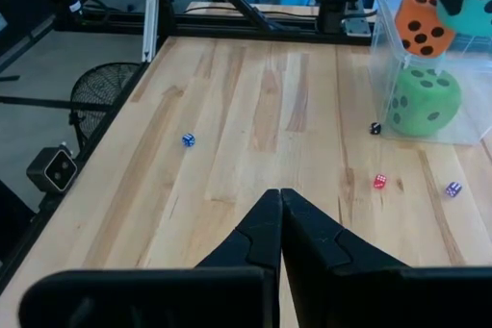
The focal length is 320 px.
Of the green die at pixel (x=425, y=101) or the small blue die at pixel (x=187, y=138), which one would someone be wrong to call the one on the left in this photo? the green die
Which way does the green die at pixel (x=425, y=101) slide in the picture if it's pulled away from the small blue die at pixel (x=187, y=138), left or right? right
